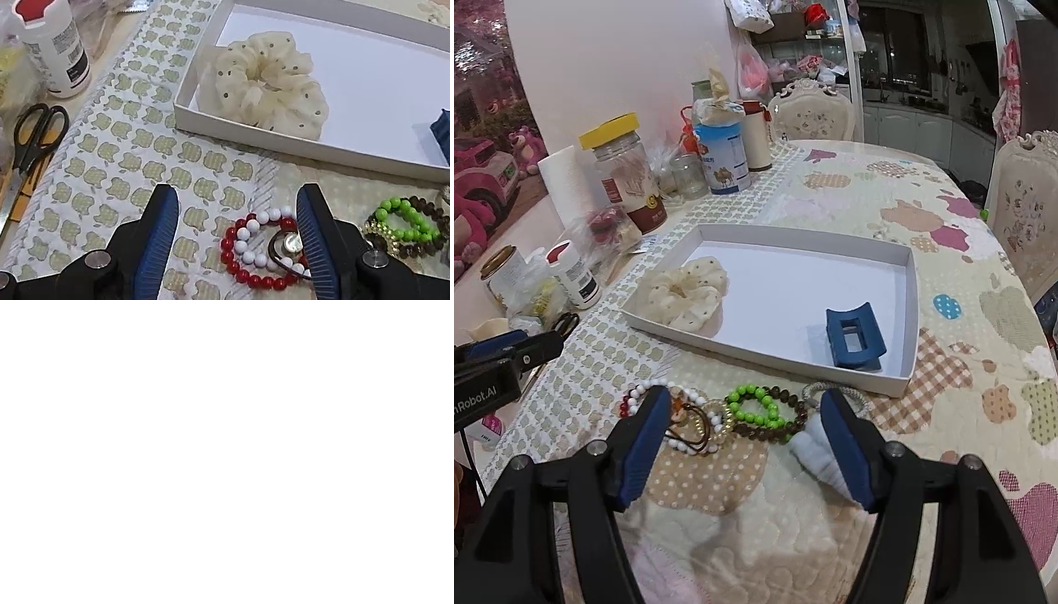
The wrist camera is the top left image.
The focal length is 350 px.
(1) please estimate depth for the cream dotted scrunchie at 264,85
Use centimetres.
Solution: about 31 cm
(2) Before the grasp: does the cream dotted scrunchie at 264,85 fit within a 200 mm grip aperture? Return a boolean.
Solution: true
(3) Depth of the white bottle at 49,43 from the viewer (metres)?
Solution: about 0.27 m
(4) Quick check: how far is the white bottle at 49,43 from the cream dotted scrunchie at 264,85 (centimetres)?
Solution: about 20 cm
